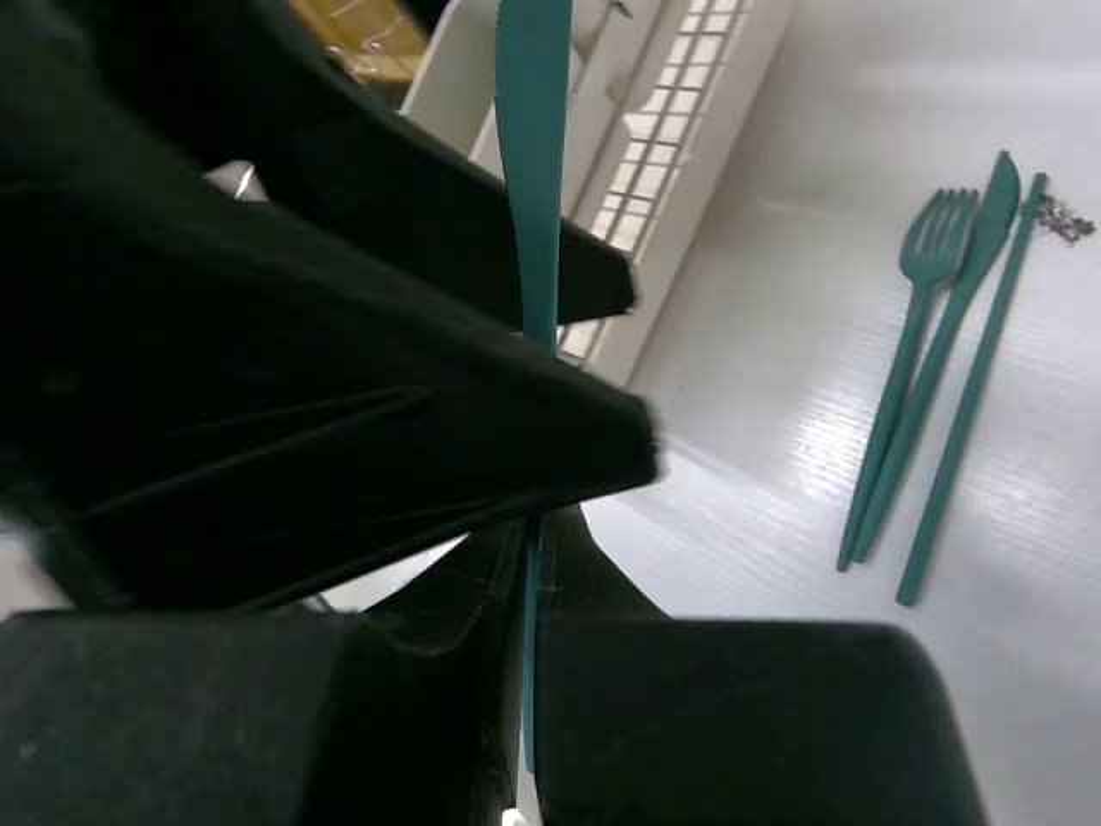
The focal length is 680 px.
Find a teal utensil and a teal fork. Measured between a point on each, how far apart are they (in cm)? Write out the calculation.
Teal utensil: at (912, 584), depth ≈ 27.5 cm
Teal fork: at (938, 236), depth ≈ 29.2 cm
Offset across the image ≈ 14.9 cm
Depth offset = 29.2 − 27.5 = 1.7 cm
Straight-line distance = √(offset across the image² + depth offset²) = √(14.9² + 1.7²) = 15.0 cm
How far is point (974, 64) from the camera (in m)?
0.307
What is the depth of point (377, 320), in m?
0.088
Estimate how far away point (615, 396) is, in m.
0.100
